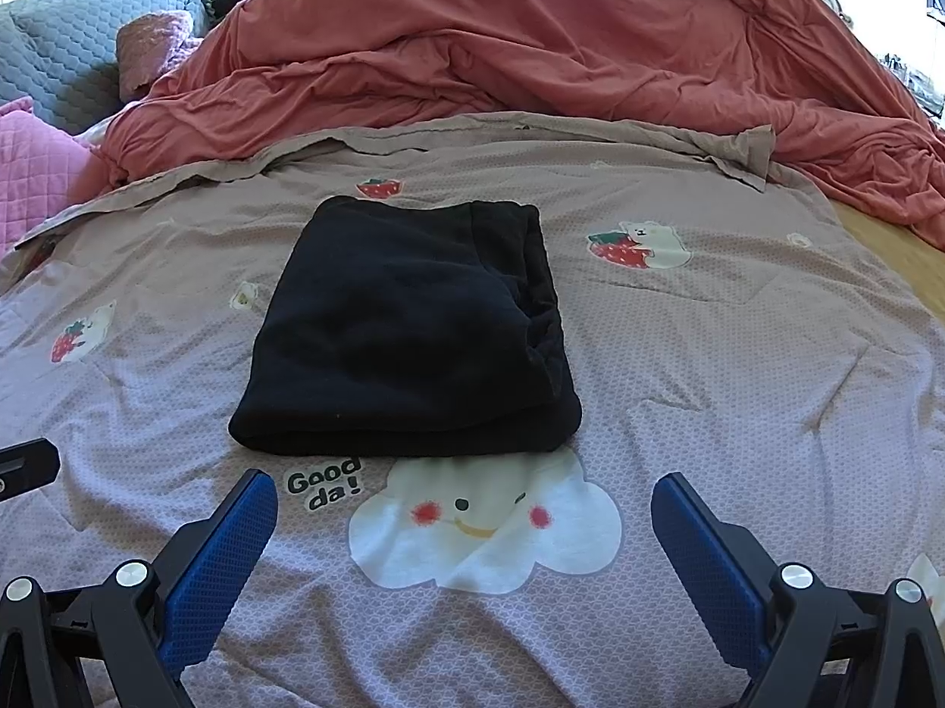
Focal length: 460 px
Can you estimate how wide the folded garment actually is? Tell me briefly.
Somewhere near 19.5 cm.

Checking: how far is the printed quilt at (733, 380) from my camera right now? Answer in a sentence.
The printed quilt sits about 27.8 cm away.

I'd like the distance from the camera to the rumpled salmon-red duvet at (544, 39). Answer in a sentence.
It's roughly 61.0 cm from the lens.

